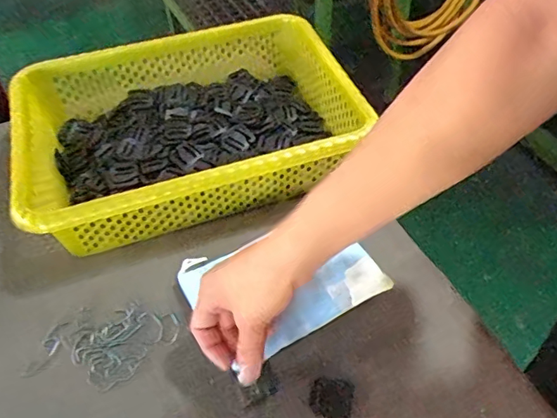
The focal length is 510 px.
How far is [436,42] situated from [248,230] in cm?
114.2

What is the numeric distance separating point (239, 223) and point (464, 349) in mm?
258

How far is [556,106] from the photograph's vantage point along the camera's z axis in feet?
1.00

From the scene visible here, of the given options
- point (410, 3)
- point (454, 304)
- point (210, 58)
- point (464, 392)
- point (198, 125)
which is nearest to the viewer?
point (464, 392)

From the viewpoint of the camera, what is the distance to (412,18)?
1384 mm

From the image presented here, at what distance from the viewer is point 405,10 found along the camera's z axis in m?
1.35

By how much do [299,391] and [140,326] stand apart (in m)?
0.16

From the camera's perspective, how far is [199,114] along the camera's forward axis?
605 mm

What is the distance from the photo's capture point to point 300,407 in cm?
40.8

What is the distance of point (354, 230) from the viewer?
0.34 metres

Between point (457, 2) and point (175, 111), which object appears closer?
point (175, 111)

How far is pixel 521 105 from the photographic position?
0.981 feet

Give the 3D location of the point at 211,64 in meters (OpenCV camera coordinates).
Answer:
(-0.086, -0.186, 0.657)

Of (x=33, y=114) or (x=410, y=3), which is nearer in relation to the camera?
(x=33, y=114)

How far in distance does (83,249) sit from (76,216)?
0.07 metres

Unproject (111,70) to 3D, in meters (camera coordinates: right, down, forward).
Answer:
(-0.199, -0.166, 0.614)

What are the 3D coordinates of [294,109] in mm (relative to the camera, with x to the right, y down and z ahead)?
(20, -121, 615)

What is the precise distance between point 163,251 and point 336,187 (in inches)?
10.11

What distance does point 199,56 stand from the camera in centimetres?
64.4

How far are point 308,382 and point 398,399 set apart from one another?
0.08 metres

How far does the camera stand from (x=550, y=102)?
0.984ft

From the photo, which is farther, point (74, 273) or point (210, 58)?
point (210, 58)

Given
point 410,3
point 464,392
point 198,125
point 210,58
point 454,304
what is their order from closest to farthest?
point 464,392
point 454,304
point 198,125
point 210,58
point 410,3
